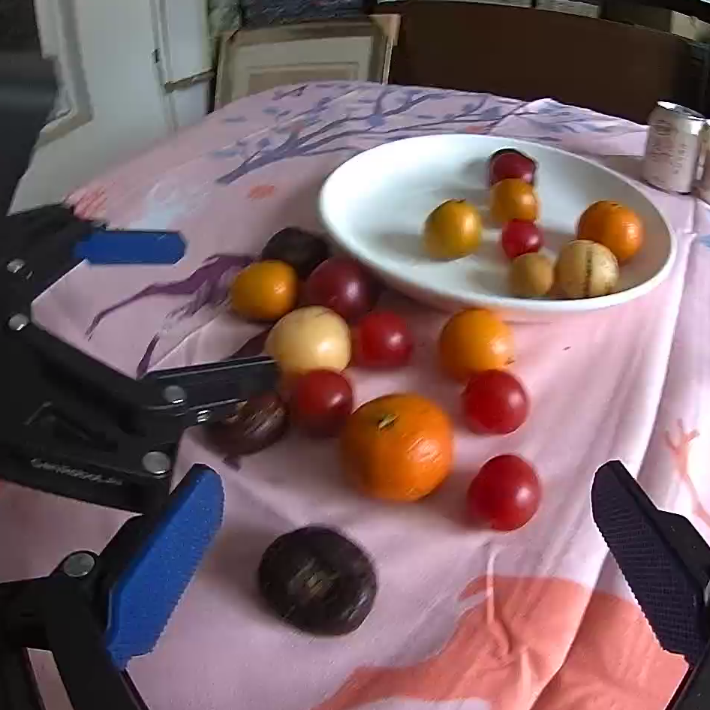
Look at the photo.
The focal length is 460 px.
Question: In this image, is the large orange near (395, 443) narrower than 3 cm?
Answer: no

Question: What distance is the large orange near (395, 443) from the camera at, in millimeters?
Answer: 170 mm

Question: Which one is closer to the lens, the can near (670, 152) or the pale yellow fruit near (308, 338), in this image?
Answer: the pale yellow fruit

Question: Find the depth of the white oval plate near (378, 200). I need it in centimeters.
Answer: 35.7 cm

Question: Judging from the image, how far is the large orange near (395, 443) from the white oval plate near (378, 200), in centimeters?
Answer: 24.0 cm

